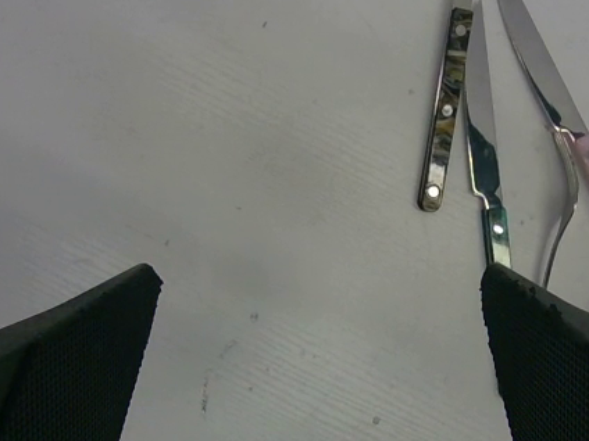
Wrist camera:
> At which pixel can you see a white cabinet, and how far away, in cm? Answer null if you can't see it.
null
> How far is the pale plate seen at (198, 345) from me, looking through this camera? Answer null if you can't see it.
null
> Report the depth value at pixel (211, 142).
29.5 centimetres
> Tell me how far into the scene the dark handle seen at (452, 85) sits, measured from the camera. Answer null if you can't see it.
29.4 centimetres
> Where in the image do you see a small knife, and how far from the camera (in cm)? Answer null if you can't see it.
(484, 175), 30.5 centimetres
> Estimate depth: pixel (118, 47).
29.0 centimetres
